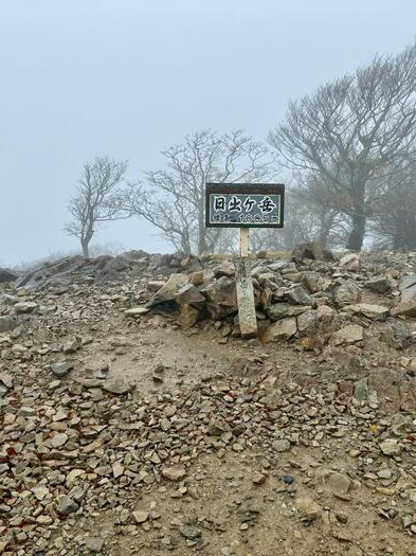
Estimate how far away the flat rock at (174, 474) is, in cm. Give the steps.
Edge pixels: (161, 473), (186, 473)
True size ≈ 23.2 cm
Size in pixels = 186 - 161 = 25 px
Focal length ≈ 390 px
Depth = focal length * true size / size in pixels = 390 * 23.2 / 25 = 361.9 cm
